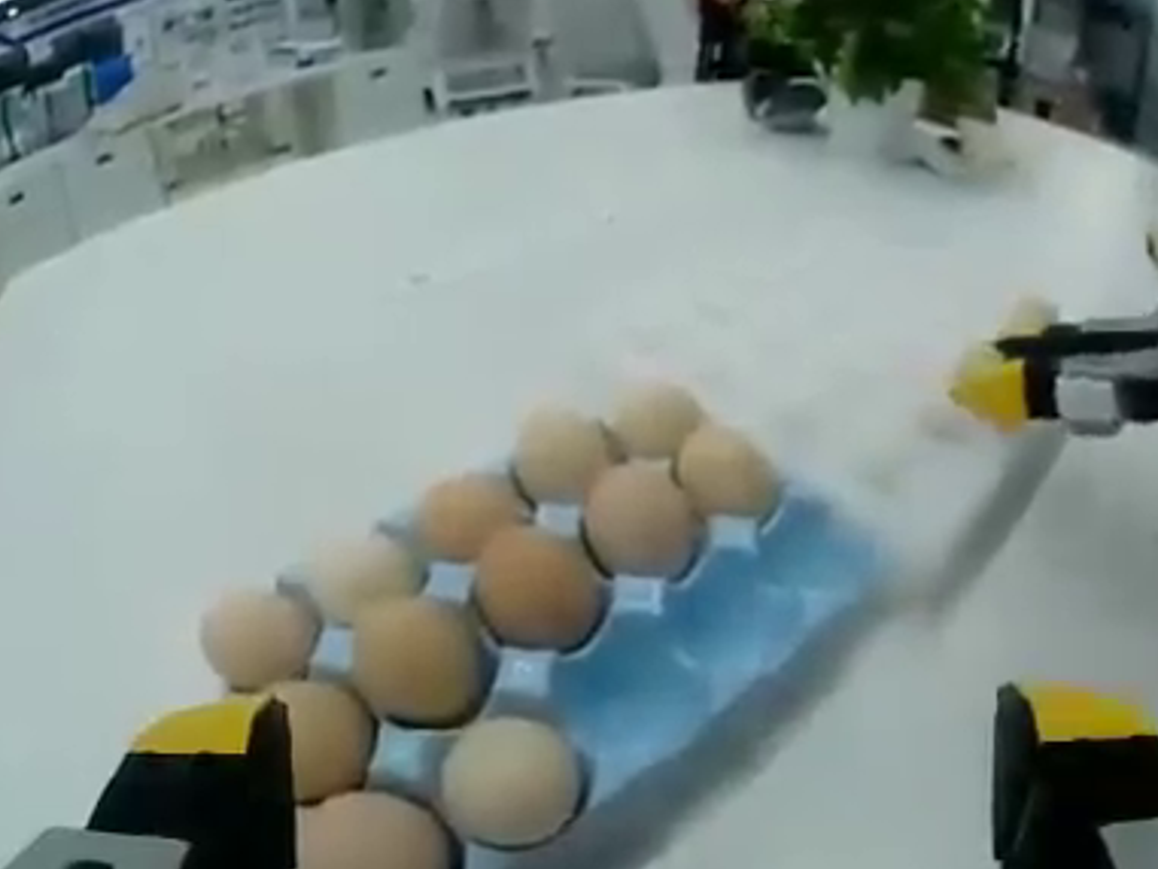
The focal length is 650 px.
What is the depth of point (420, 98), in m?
2.469
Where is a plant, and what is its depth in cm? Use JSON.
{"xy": [895, 22], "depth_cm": 69.9}
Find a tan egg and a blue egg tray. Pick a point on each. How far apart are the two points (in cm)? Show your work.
Tan egg: at (536, 587), depth ≈ 20.7 cm
Blue egg tray: at (679, 648), depth ≈ 20.7 cm
Difference in the image plane ≈ 5.2 cm
Depth difference = 20.7 - 20.7 = 0.0 cm
Total distance = sqrt(difference in the image plane^2 + depth difference^2) = sqrt(5.2^2 + 0.0^2) = 5.2 cm
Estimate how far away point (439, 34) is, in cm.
260.8
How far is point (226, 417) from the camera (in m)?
0.361
